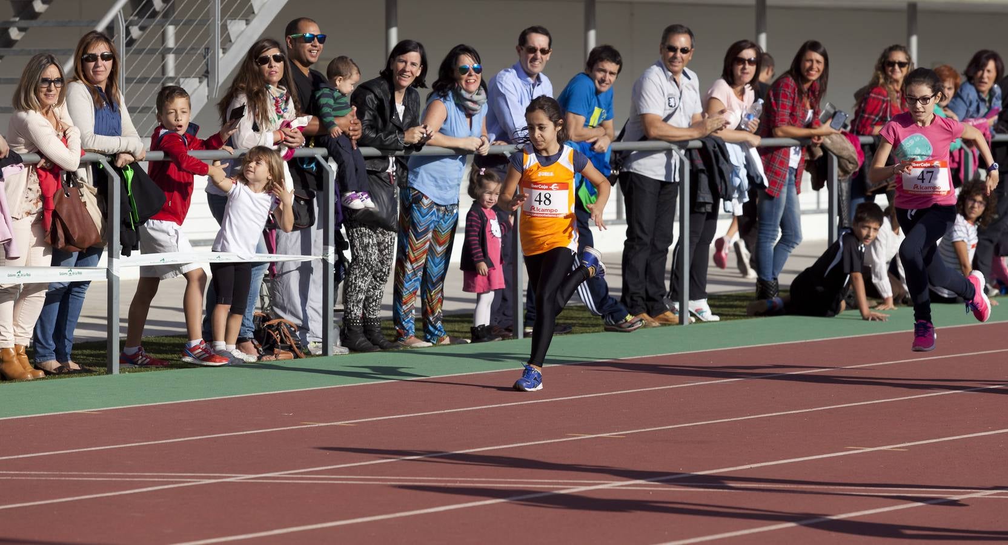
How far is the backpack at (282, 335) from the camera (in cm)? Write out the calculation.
Edges: (253, 343), (300, 343)
Physical span ~ 29.1 cm
Apparent span = 300 - 253 = 47 px
Focal length ~ 3210 px
Distance from the camera = focal length * physical span / apparent span = 3210 * 29.1 / 47 = 1987.5 cm
